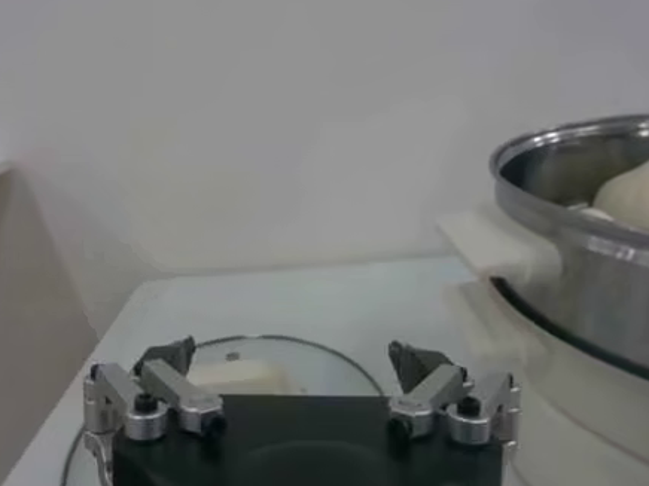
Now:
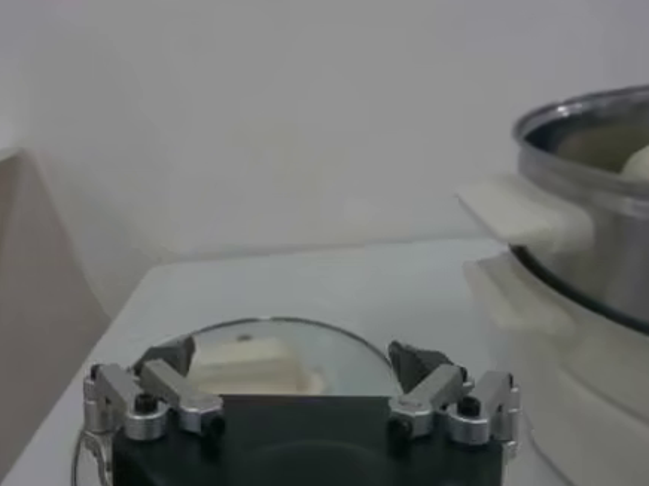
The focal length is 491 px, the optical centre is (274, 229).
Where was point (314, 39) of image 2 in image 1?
[303, 62]
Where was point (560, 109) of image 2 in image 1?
[535, 139]
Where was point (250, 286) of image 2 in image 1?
[239, 302]
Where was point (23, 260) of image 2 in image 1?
[12, 275]
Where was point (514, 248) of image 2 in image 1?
[490, 277]
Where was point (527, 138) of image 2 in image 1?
[502, 171]
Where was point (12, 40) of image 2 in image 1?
[5, 59]
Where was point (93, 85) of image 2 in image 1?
[84, 103]
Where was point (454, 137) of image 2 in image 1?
[439, 158]
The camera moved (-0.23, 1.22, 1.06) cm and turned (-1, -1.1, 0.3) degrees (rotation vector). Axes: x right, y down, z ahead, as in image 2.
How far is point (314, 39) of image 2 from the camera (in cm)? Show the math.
In image 1: (303, 62)
Lens distortion: small
Without the rotation = (303, 62) rotated by (1, 1.1, -0.3) degrees = (312, 52)
Parallax in y = 52 - 39 = 13 px
Pixels from centre = 52 - 229 = -177 px
Depth = (focal length * move down - pixels from centre * move ahead) / parallax = (491 * 1.22 - (-177) * 1.06) / 13 = (599.02 - (-187.62)) / 13 = 786.64 / 13 = 60.5 cm
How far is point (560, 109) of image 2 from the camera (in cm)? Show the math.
In image 1: (535, 139)
Lens distortion: small
Without the rotation = (535, 139) rotated by (1, 1.1, -0.3) degrees = (548, 128)
Parallax in y = 128 - 109 = 19 px
Pixels from centre = 128 - 229 = -101 px
Depth = (focal length * move down - pixels from centre * move ahead) / parallax = (491 * 1.22 - (-101) * 1.06) / 19 = (599.02 - (-107.06)) / 19 = 706.08 / 19 = 37.2 cm
